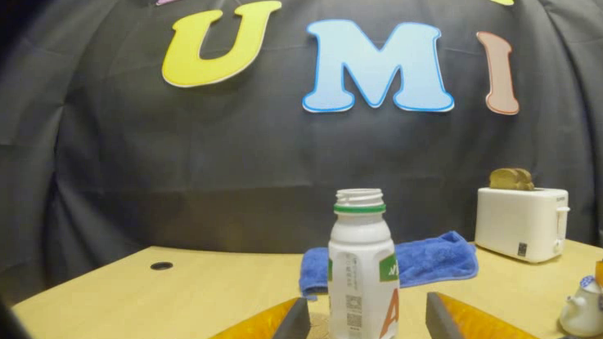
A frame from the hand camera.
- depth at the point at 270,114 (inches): 24.6
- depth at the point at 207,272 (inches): 19.7
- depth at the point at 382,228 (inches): 7.0
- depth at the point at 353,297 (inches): 6.6
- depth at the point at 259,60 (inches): 25.0
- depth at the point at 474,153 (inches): 22.1
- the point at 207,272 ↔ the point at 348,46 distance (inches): 27.3
